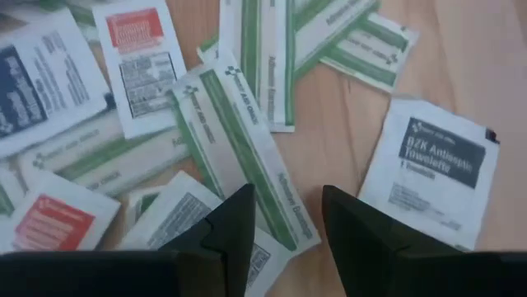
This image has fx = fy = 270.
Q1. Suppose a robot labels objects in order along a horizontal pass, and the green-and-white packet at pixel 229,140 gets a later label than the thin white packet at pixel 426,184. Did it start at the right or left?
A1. right

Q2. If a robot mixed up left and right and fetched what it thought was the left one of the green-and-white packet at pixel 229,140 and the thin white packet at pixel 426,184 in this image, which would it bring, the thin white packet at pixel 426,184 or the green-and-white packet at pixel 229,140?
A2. the thin white packet

